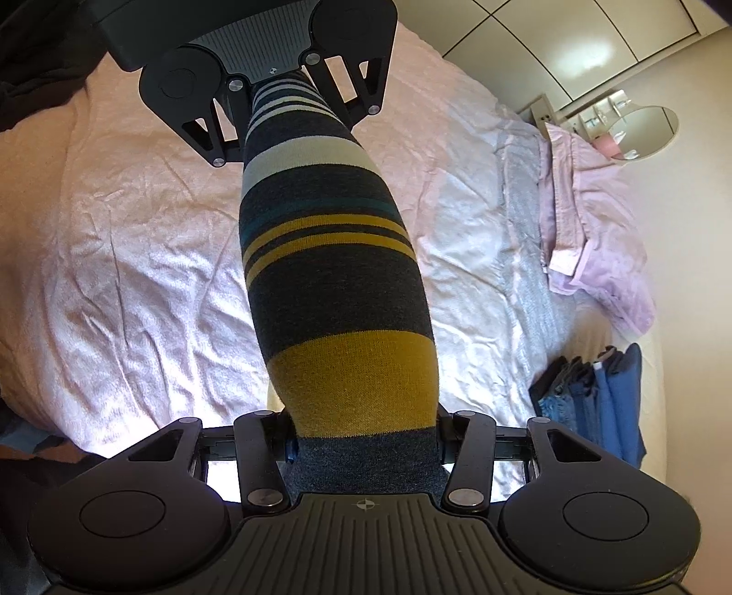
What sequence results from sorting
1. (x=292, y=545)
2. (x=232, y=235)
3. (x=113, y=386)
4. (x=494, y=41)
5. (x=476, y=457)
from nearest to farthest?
(x=292, y=545) → (x=476, y=457) → (x=113, y=386) → (x=232, y=235) → (x=494, y=41)

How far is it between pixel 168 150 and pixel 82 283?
0.228 meters

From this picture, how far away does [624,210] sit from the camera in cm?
84.0

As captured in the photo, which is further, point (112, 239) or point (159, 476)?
point (112, 239)

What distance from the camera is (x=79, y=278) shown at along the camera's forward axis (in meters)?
0.305

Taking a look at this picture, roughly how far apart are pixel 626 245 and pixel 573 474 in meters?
1.087

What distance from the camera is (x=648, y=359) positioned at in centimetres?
78.4

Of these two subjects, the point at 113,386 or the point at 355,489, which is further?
the point at 113,386

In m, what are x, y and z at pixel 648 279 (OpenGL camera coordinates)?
(0.877, 0.120, -0.745)

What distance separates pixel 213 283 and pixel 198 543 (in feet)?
1.309

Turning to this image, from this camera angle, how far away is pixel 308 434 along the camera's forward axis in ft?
0.296

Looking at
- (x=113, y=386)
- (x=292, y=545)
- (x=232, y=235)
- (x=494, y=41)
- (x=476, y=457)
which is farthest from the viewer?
(x=494, y=41)

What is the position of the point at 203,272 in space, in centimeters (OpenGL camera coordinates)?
(-19.4, 5.9, -39.8)

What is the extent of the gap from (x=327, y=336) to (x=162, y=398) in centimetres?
32.6

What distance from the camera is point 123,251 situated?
34.6 cm

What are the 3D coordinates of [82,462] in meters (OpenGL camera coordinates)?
(-0.302, -0.157, -0.260)

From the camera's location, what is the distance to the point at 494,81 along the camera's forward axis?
1.563 m

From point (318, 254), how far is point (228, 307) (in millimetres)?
343

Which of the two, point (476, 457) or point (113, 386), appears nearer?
point (476, 457)

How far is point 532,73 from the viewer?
55.69 inches

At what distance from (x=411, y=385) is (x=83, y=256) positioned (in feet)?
1.393

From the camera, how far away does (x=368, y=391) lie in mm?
88

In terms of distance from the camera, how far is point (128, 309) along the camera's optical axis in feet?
1.103
